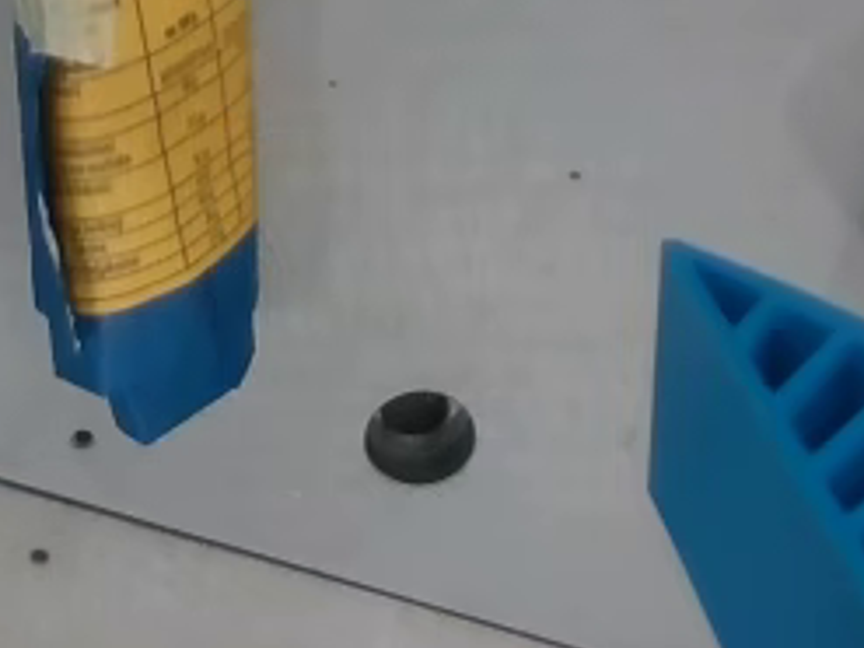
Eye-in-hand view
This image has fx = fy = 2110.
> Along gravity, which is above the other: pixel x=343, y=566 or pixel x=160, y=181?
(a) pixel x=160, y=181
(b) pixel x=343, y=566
a
